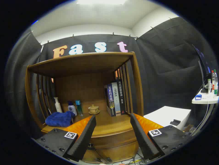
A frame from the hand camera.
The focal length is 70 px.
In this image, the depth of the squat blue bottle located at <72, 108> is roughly 50.8 cm.
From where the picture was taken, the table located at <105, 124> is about 36.3 cm away.
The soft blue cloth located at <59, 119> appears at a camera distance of 32.1 cm.
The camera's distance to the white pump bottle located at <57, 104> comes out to 47.8 cm.
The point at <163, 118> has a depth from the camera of 45.9 cm.
